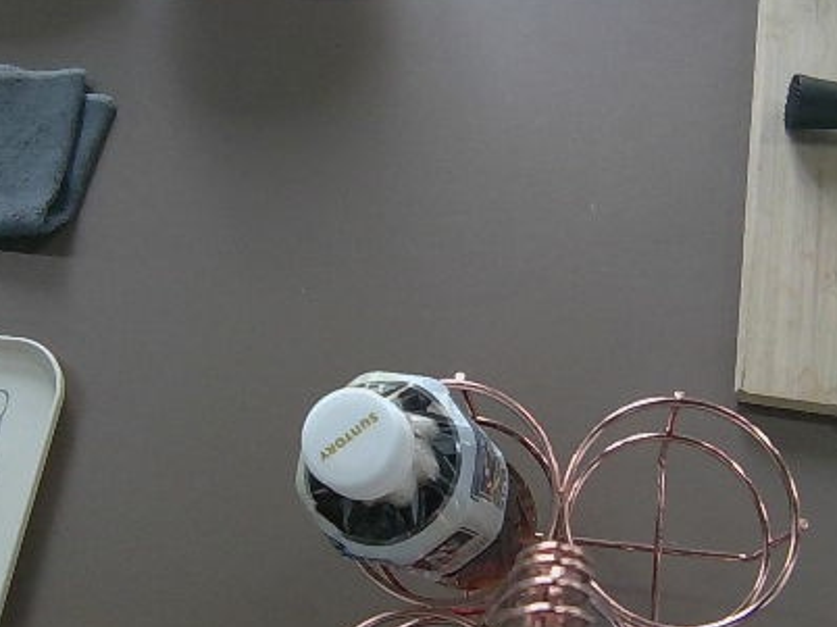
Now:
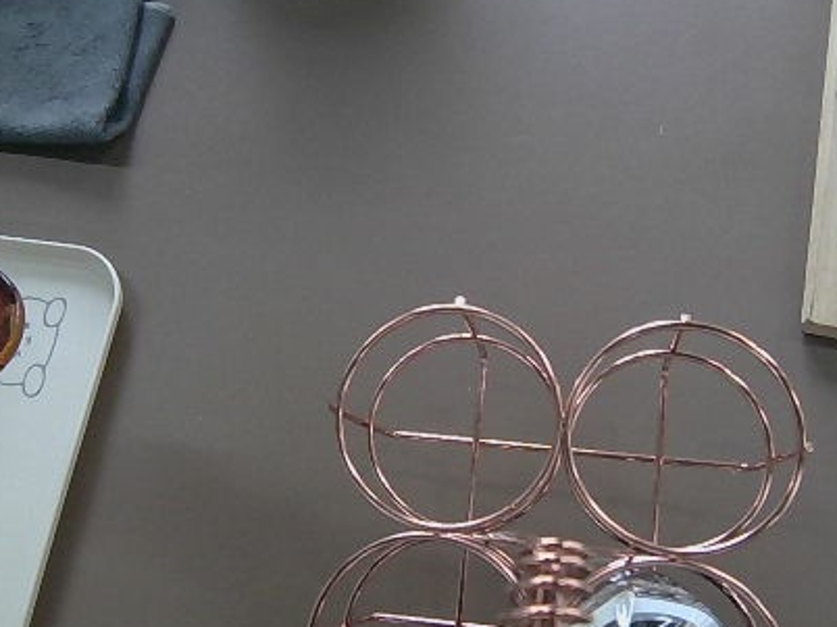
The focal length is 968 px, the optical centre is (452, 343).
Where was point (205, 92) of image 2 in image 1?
[146, 181]
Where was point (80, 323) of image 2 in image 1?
[22, 416]
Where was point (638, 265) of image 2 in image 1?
[574, 340]
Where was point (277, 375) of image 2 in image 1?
[221, 461]
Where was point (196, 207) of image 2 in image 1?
[139, 295]
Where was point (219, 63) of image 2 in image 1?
[160, 152]
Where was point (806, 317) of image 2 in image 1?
[739, 387]
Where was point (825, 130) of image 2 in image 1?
[750, 203]
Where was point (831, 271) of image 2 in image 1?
[761, 341]
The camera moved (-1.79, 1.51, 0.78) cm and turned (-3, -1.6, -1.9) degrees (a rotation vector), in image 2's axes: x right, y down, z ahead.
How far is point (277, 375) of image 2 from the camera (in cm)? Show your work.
Same point in image 1: (221, 461)
Lens distortion: small
Corrected for the turn = (221, 461) rotated by (3, 1.6, 1.9) degrees = (248, 402)
Shift in x = 248 - 277 = -29 px
Pixels from centre = 248 - 452 = -204 px
Depth = (focal length * move right - pixels from centre * move ahead) / shift = (968 * (-1.79) - (-204) * 0.78) / (-29) = (-1732.72 - (-159.12)) / (-29) = -1573.6 / (-29) = 54.3 cm
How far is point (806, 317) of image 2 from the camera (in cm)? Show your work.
Same point in image 1: (739, 387)
Lens distortion: small
Corrected for the turn = (739, 387) rotated by (3, 1.6, 1.9) degrees = (767, 346)
Shift in x = 767 - 806 = -39 px
Pixels from centre = 767 - 452 = 315 px
Depth = (focal length * move right - pixels from centre * move ahead) / shift = (968 * (-1.79) - 315 * 0.78) / (-39) = (-1732.72 - 245.7) / (-39) = -1978.42 / (-39) = 50.7 cm
